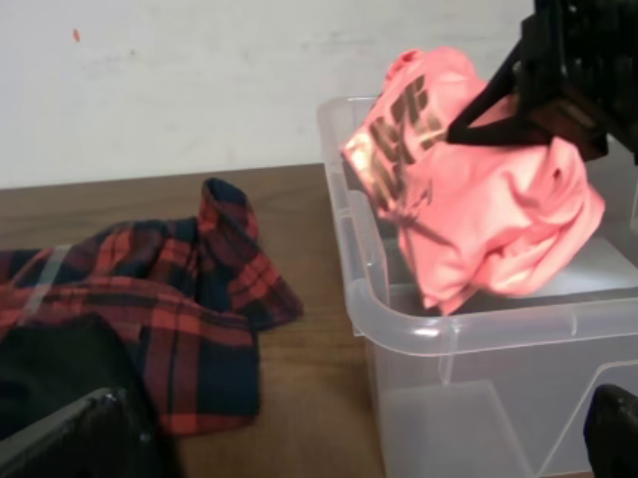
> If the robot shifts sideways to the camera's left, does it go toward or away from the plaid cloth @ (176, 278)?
Toward
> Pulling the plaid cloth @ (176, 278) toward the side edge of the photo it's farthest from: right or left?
Right
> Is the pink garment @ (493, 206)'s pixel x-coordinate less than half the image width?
No
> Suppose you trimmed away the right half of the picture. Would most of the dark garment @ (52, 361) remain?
Yes
